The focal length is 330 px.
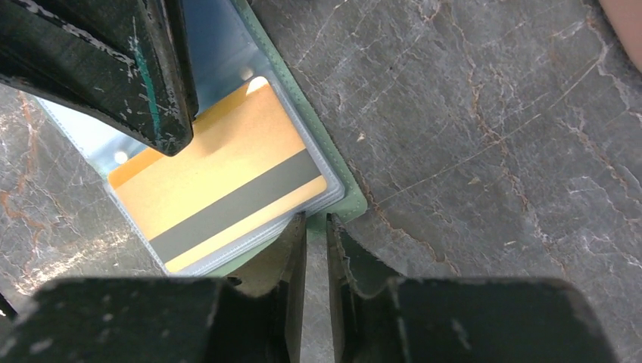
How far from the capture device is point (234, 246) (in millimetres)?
150

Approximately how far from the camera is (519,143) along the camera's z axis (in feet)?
0.49

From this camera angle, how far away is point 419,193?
15.7 centimetres

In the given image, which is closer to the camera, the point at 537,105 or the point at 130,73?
the point at 130,73

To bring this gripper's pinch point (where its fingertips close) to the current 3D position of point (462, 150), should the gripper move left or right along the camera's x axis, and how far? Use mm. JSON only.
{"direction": "right", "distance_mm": 68}

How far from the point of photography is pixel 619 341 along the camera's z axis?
17.8cm

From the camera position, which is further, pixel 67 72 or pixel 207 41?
pixel 207 41

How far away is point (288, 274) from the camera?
0.08 m

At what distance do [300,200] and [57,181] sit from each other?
124mm

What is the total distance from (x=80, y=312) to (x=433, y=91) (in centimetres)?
14.3

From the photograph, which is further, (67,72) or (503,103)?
(503,103)

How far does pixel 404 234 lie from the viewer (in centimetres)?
16.3

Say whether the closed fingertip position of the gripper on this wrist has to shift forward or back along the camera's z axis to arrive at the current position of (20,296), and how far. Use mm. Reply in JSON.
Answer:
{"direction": "forward", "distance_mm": 32}

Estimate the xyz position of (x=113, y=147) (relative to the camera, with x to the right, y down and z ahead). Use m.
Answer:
(-0.095, -0.016, 0.150)

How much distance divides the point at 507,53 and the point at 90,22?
0.491 feet

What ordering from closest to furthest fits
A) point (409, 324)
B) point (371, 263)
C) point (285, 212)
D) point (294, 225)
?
point (409, 324) → point (371, 263) → point (294, 225) → point (285, 212)

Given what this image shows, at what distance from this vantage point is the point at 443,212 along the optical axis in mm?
159

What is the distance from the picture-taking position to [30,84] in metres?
0.09

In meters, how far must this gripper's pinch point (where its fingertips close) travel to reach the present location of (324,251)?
0.03

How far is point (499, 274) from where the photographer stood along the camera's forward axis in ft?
0.55

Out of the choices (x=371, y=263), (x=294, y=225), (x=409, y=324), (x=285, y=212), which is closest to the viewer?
(x=409, y=324)

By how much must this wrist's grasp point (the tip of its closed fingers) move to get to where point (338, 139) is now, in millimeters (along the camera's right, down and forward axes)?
(10, -37, 2)

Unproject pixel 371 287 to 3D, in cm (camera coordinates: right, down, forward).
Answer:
(1.1, 2.3, 7.0)

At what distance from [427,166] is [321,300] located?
90 mm

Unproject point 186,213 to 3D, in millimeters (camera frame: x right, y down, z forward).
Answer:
(-59, 14, 145)

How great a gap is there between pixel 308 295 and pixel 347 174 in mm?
71
